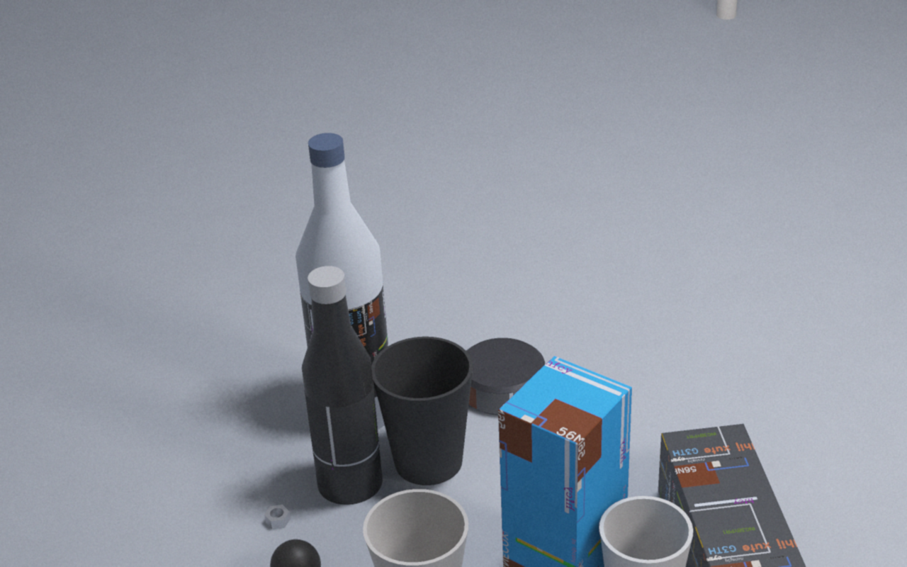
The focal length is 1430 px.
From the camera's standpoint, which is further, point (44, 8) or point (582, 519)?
point (44, 8)

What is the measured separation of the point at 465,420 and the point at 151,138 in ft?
2.501

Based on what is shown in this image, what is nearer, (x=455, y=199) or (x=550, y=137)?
(x=455, y=199)

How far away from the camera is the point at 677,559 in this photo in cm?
109.0

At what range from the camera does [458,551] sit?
113.0 cm

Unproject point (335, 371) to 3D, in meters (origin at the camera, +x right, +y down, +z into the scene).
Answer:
(-0.099, 0.074, 1.202)

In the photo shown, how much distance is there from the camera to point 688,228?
5.332 feet

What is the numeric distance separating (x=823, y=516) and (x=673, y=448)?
15.0cm

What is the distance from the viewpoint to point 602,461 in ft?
3.597

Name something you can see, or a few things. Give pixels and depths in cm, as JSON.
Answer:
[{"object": "cup", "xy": [427, 421], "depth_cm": 124.4}, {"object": "bottle", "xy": [339, 397], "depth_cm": 121.3}]

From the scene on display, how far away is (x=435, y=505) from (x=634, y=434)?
0.252 m

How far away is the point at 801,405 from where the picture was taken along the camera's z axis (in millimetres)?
1369

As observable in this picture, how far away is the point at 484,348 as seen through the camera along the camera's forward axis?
55.35 inches

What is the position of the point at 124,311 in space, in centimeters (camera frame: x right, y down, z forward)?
(-35.5, 3.0, 154.2)

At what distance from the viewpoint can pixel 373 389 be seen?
1.242 m

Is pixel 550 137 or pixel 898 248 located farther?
pixel 550 137

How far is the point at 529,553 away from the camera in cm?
115.0

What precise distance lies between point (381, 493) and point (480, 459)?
99 mm
